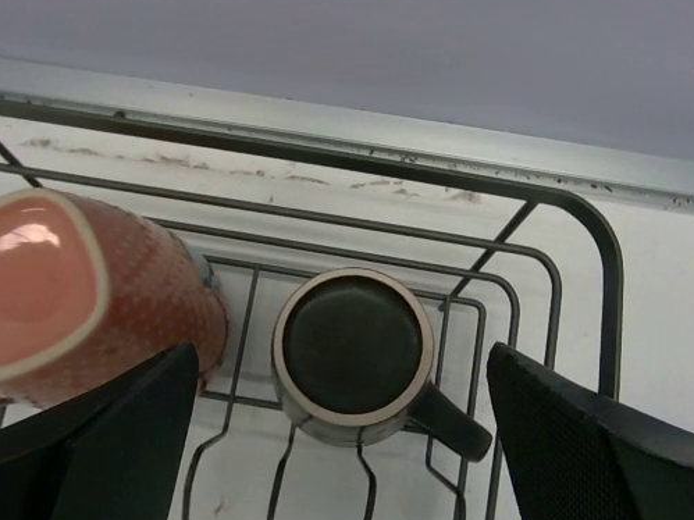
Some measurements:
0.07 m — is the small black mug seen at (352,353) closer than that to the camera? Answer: no
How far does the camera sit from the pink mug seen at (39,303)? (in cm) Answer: 14.8 cm from the camera.
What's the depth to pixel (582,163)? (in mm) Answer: That's 316 mm.
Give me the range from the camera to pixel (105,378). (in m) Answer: Roughly 0.158 m from the viewpoint.
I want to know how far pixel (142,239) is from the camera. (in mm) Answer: Looks like 166 mm.
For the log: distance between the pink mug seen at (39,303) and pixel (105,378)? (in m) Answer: 0.028 m
